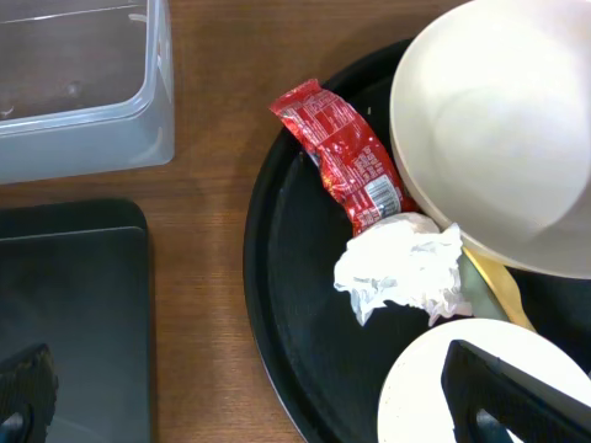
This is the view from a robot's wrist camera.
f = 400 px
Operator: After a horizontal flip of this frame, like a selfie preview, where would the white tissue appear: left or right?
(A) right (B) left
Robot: (B) left
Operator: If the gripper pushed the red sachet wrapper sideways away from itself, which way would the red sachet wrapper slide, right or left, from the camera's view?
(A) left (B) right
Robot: (B) right
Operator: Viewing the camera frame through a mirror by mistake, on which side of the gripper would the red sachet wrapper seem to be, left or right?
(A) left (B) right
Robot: (A) left
